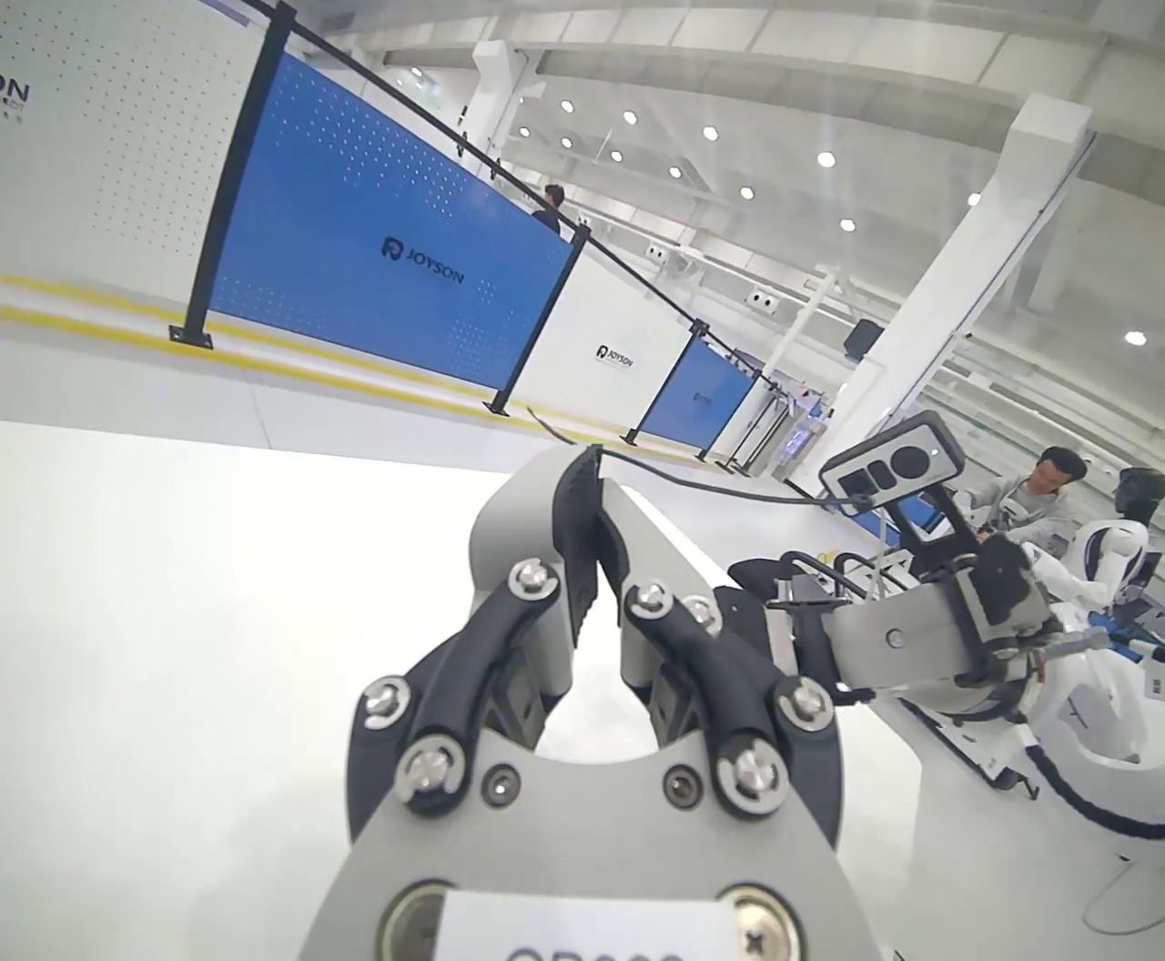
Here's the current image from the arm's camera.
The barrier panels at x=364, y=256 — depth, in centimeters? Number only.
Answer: 186.3
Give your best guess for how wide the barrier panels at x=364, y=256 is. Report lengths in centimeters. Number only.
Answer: 94.9
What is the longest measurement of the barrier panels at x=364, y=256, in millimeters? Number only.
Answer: 1451
